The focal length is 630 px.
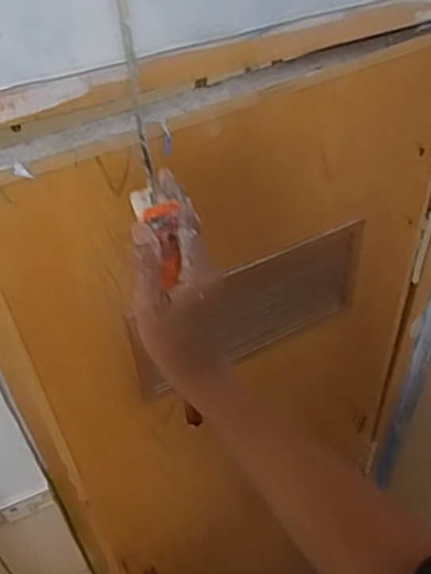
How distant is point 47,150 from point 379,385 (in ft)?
2.852

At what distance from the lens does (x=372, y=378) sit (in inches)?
48.16

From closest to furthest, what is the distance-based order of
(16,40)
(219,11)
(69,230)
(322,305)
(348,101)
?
(16,40), (219,11), (69,230), (348,101), (322,305)

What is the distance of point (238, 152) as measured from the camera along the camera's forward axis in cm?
70.4

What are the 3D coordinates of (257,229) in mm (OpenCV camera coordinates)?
(53, -71, 806)

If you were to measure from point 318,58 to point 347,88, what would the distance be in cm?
5.9

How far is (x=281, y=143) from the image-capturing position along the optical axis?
73.1cm

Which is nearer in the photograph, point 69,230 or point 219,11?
point 219,11

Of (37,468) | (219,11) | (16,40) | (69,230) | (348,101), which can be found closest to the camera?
(16,40)

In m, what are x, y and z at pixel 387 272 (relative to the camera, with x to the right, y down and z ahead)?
(0.277, -0.021, 1.011)

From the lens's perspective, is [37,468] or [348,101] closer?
[348,101]

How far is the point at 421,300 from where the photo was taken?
1098 millimetres

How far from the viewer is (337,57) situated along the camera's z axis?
68.3cm

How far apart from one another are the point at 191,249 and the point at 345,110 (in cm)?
37.8

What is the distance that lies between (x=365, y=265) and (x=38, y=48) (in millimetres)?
602

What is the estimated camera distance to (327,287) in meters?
0.953

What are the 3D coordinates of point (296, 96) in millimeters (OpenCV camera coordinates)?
(88, -204, 693)

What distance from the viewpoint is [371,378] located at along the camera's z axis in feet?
4.010

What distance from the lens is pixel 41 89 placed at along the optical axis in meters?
0.572

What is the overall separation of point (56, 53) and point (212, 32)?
147 mm

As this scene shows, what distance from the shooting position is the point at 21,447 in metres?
0.830

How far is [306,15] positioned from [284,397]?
2.450ft
